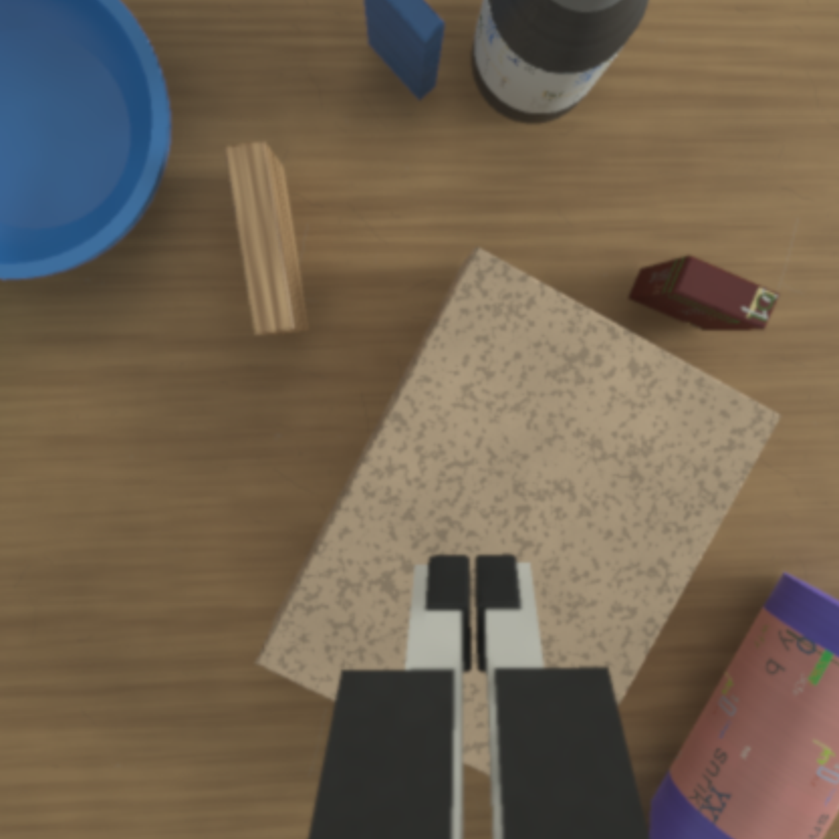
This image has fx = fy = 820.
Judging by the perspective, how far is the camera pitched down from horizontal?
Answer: 84 deg
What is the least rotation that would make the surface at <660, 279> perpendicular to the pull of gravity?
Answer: 90 deg
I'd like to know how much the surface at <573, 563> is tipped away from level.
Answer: 0 deg
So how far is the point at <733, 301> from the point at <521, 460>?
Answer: 8 centimetres
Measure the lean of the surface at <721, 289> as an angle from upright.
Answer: 90 deg
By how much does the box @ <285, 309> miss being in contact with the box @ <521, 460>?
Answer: 4 centimetres
